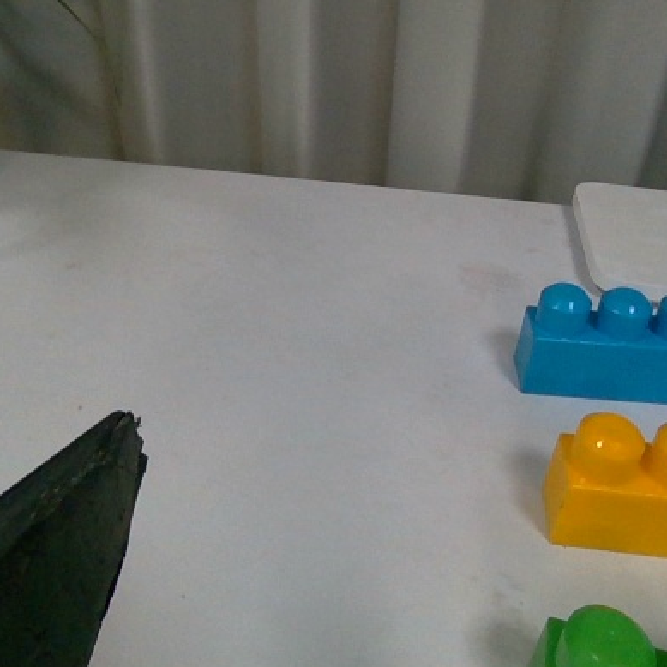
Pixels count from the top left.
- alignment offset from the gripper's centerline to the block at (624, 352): 13 centimeters to the right, then 13 centimeters down
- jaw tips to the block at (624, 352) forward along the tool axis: 22 centimeters
